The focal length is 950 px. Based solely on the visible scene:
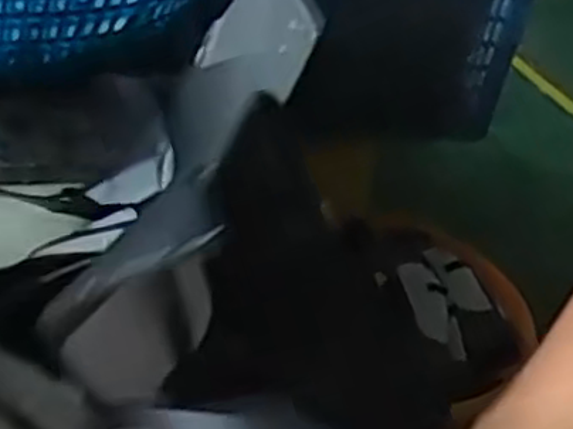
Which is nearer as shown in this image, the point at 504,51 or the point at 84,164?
the point at 84,164

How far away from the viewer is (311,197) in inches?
61.38

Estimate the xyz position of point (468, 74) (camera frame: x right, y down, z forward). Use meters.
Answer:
(0.294, -0.229, 1.589)

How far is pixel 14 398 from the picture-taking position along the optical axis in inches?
13.95

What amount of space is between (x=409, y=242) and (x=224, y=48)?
1.082 metres

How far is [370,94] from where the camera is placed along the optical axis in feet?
4.967

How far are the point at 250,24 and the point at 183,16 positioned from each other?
0.318m

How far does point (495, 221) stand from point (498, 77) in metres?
0.817

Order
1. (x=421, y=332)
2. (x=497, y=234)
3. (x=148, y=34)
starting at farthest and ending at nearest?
(x=497, y=234)
(x=421, y=332)
(x=148, y=34)

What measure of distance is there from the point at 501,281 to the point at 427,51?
0.367m

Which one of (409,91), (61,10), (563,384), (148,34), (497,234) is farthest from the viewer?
(497,234)

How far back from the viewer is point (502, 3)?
152.8 cm

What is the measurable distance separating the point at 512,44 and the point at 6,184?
3.616 ft

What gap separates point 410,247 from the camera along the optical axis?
1.554m

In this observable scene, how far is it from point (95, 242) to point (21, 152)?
0.590 feet

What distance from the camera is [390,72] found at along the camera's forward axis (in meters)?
1.500

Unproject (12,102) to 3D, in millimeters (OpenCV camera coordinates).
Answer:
(-226, -92, 765)

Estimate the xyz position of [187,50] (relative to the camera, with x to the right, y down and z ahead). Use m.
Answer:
(-0.087, -0.146, 0.838)

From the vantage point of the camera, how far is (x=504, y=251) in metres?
2.411

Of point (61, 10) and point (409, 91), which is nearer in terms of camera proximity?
point (61, 10)

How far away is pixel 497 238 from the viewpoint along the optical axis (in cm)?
239.6

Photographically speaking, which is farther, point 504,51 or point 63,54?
point 504,51

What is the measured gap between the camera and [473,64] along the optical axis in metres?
1.583
